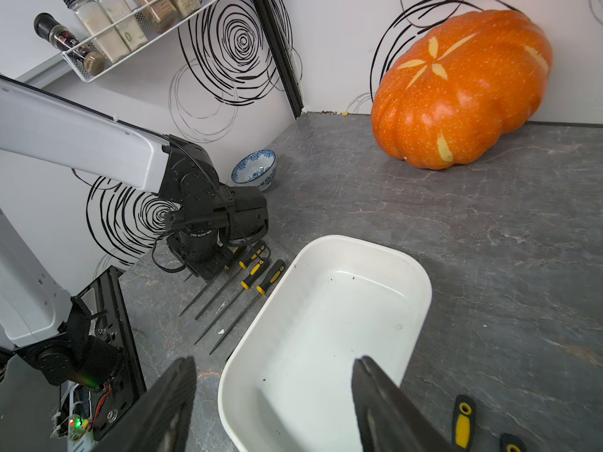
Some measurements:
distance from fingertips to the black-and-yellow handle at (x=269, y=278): 12.6 inches.
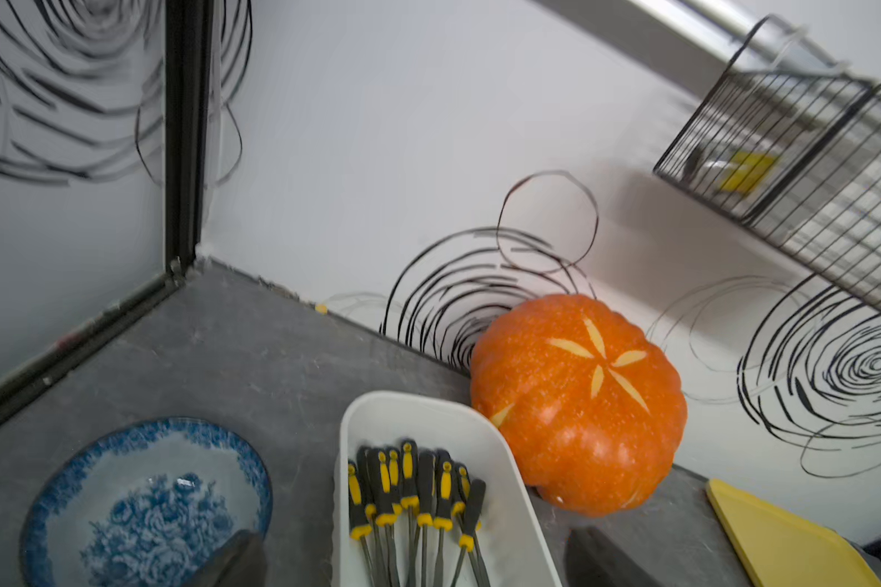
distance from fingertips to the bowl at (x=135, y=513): 9.5 inches.
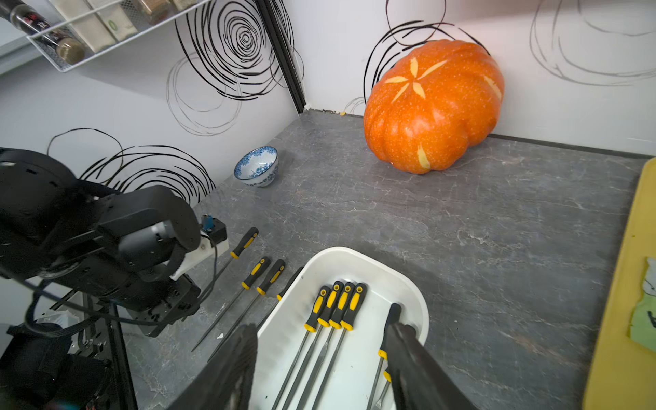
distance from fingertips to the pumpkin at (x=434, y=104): 14.2 inches.
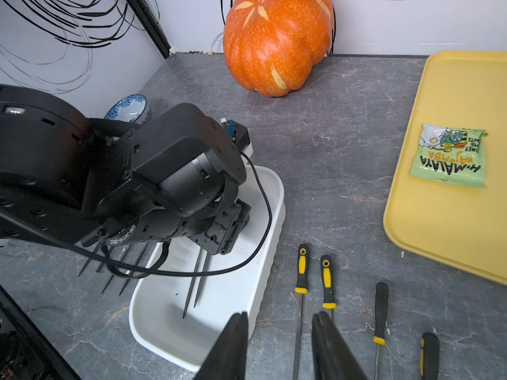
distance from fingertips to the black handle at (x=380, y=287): 8.5 inches.
